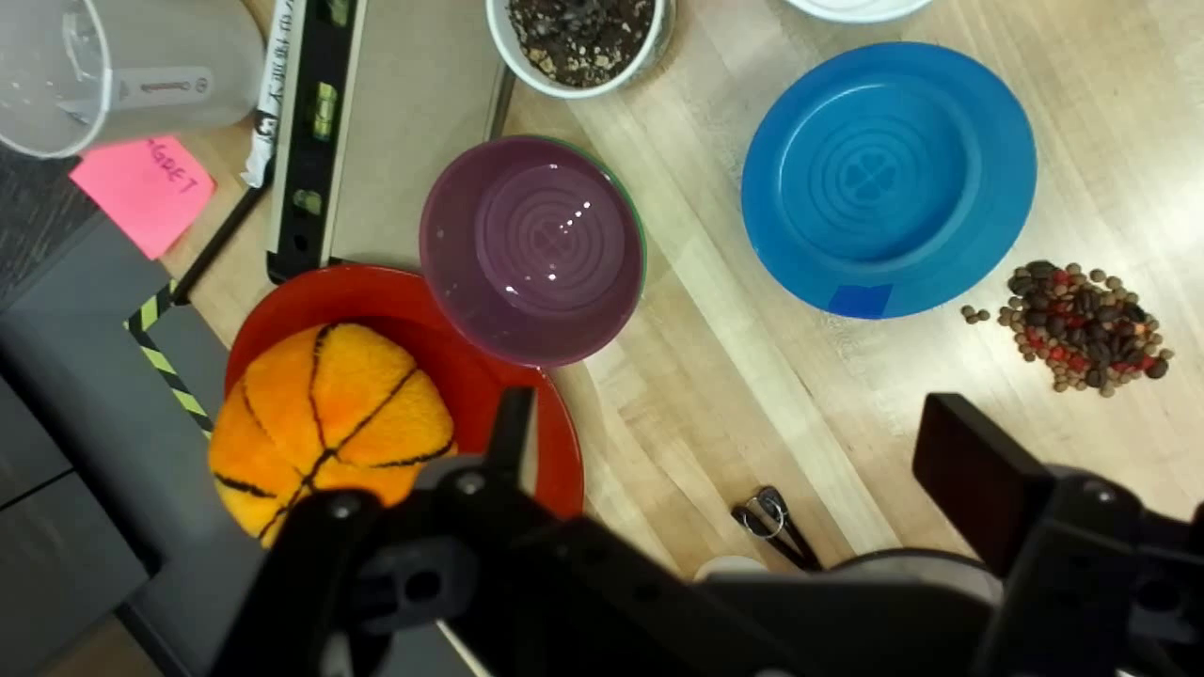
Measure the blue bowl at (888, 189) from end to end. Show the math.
Physical size ≈ 12.1 cm
Edge pixels: (889, 43), (889, 317)
Size in pixels = 317 - 43 = 274 px
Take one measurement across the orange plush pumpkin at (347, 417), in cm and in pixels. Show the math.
Physical size ≈ 13.0 cm
Edge pixels: (210, 463), (436, 388)
Size in pixels = sqrt((436 - 210)^2 + (463 - 388)^2) = 238 px
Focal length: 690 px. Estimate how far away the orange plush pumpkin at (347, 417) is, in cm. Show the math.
Distance from the camera = focal length * physical size / size in pixels = 690 * 13.0 / 238 = 37.7 cm
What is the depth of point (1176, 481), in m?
0.36
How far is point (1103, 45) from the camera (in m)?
0.30
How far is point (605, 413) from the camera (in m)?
0.43
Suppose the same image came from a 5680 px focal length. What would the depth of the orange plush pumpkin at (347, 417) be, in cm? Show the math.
Distance from the camera = focal length * physical size / size in pixels = 5680 * 13.0 / 238 = 310.3 cm
